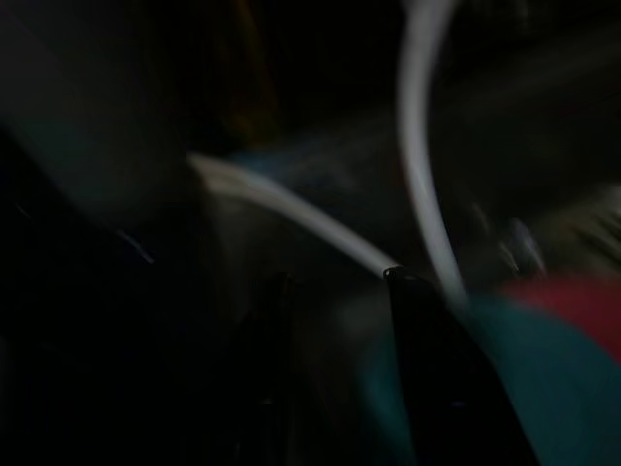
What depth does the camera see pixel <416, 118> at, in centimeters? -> roughly 23.4 centimeters
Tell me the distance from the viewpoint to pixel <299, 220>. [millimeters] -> roughly 323 millimeters
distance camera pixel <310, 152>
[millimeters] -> roughly 341 millimeters
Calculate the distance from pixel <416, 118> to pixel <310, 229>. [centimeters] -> roughly 12.9 centimeters
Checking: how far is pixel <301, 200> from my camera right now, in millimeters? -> roughly 332 millimeters
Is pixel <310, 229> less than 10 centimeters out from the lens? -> no
